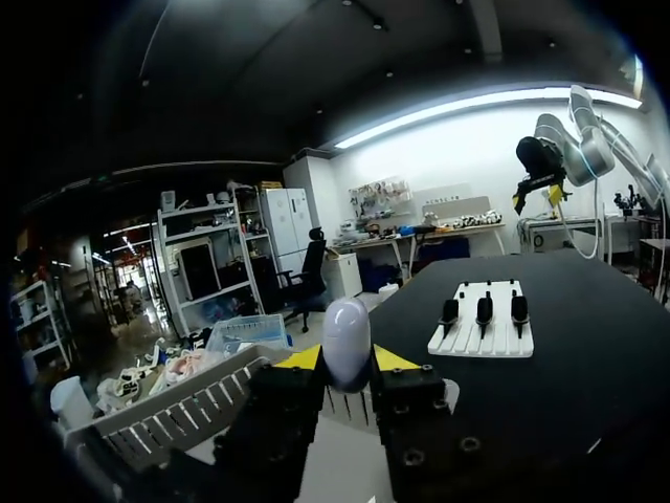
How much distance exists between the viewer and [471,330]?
301mm

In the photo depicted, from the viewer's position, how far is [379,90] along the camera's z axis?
269.6 centimetres

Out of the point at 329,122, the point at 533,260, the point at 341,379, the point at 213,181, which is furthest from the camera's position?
the point at 329,122

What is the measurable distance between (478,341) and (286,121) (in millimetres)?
4272

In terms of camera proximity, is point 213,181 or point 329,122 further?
point 329,122

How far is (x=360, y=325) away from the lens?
3.77 inches

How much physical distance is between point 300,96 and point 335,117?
77.5cm

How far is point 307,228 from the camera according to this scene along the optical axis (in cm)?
374.8

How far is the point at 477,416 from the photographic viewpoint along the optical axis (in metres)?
0.151

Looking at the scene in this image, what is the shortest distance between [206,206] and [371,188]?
2651mm

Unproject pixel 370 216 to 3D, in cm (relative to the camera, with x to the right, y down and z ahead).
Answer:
(34.3, -83.1, 381.0)

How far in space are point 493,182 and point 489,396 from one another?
3258mm

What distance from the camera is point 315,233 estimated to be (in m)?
2.666

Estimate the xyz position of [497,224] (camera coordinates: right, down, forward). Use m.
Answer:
(1.800, -0.477, 2.240)

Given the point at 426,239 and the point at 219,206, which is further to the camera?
the point at 426,239

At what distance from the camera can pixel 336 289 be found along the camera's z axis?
3.069 meters

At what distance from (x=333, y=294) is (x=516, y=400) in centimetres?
303.3

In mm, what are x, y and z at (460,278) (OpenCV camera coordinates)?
(325, 43, 598)

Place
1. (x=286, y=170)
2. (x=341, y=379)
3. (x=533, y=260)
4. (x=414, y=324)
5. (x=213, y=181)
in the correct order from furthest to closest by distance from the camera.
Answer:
(x=286, y=170), (x=213, y=181), (x=533, y=260), (x=414, y=324), (x=341, y=379)

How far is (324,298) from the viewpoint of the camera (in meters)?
3.026

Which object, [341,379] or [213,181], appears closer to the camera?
[341,379]

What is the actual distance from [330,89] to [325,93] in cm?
12.2

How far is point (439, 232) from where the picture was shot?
266.1cm
